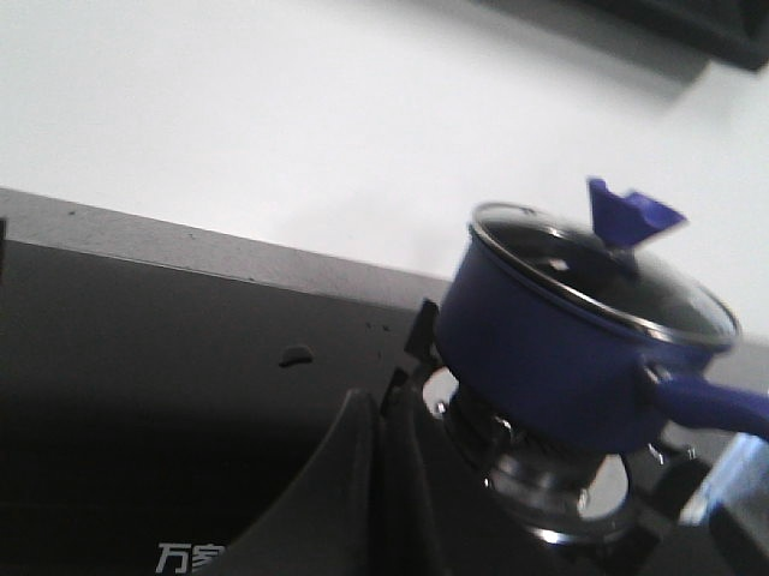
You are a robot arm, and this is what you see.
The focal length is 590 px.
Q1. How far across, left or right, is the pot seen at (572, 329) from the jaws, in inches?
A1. The side-to-side move that centers the gripper on the pot seen at (572, 329) is 3.9 in right.

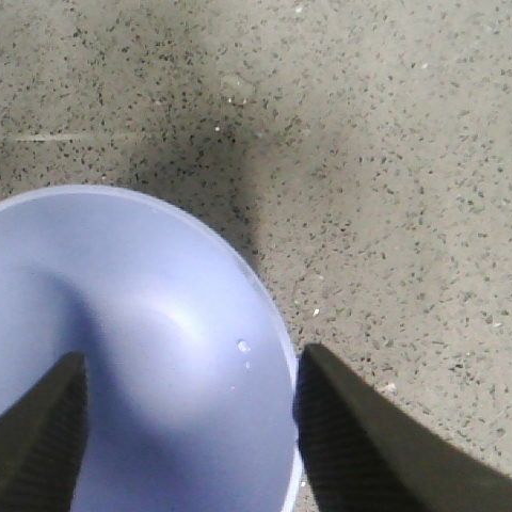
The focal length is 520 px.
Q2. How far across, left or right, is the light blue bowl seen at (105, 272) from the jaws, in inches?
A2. The side-to-side move that centers the gripper on the light blue bowl seen at (105, 272) is 1.5 in left.

